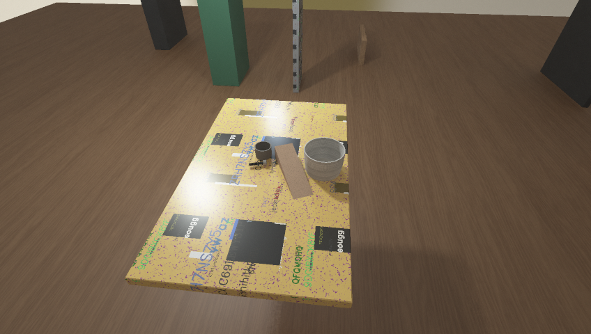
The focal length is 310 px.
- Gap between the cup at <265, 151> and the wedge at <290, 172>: 1.0 cm
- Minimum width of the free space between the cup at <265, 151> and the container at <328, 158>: 11.7 cm
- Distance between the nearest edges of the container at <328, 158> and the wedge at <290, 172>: 0.9 cm
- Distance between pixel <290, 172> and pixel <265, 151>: 11.6 cm
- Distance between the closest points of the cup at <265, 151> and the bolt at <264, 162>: 1.4 cm
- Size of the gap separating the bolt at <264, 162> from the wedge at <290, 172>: 3.5 cm
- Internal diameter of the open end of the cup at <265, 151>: 4.9 cm
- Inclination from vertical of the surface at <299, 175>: 79 deg
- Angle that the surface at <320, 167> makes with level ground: 88 deg
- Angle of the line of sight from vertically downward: 49 deg
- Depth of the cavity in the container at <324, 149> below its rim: 7.5 cm
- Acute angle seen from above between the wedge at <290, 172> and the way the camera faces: 18 deg
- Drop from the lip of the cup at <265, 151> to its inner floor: 3.3 cm
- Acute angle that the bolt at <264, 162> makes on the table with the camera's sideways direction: 9 deg
